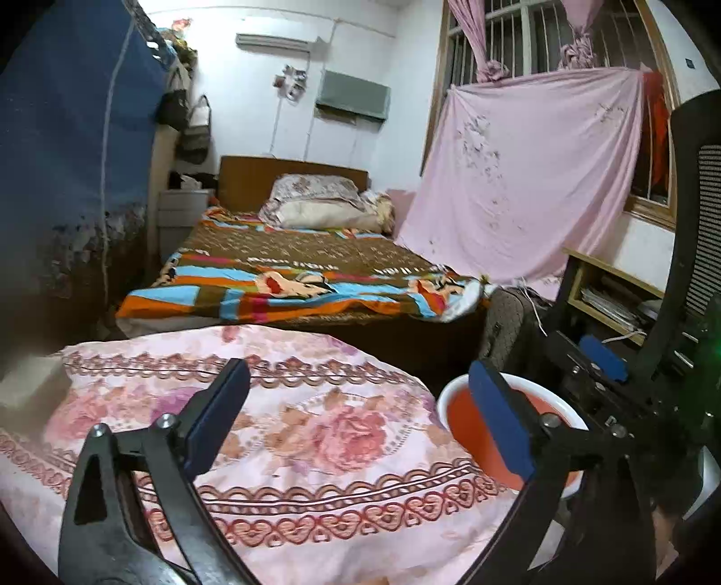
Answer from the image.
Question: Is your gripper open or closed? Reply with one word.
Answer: Open

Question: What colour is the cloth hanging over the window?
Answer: Pale pink

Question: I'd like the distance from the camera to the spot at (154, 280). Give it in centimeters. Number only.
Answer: 167.6

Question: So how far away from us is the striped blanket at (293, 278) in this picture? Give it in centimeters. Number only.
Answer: 96.3

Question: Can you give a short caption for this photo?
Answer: Bedroom with a bed and floral cloth

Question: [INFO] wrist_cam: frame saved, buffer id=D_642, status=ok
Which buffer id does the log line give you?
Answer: The buffer id is D_642.

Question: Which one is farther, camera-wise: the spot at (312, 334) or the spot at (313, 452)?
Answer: spot at (312, 334)

